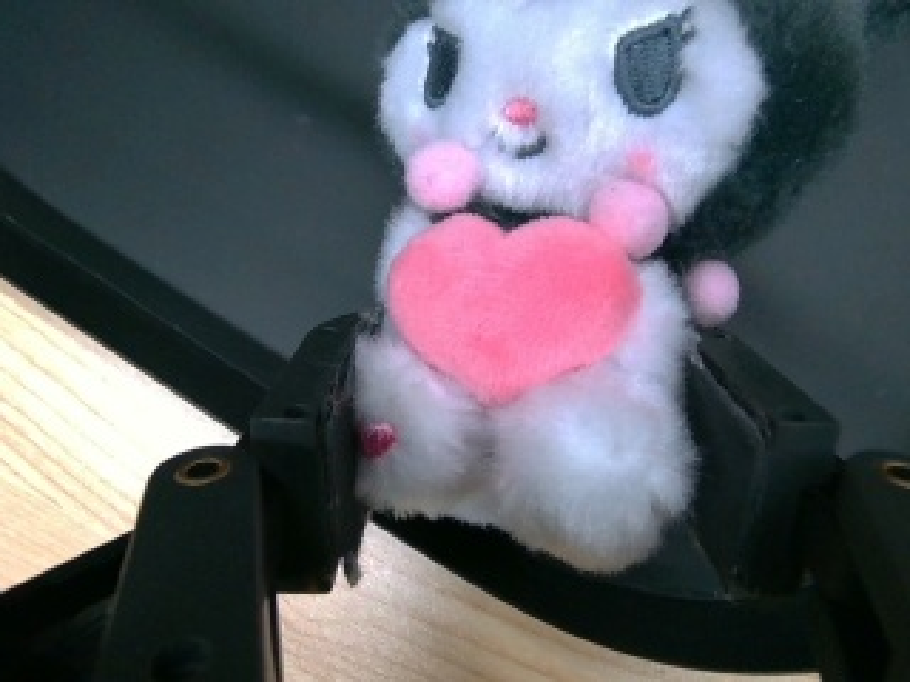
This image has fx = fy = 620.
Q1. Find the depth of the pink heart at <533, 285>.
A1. 7.6 centimetres

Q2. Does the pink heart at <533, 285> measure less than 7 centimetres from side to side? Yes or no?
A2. yes

